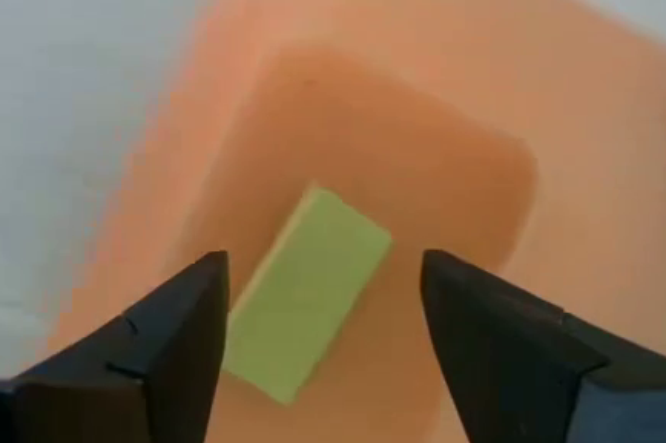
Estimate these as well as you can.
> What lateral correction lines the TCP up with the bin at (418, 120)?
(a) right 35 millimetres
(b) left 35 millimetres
(a) right 35 millimetres
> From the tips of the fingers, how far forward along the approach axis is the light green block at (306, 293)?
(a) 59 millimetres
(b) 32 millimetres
(b) 32 millimetres
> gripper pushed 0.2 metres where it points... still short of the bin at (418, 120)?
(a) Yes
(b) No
(b) No
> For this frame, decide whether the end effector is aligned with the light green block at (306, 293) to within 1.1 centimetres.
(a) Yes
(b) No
(b) No
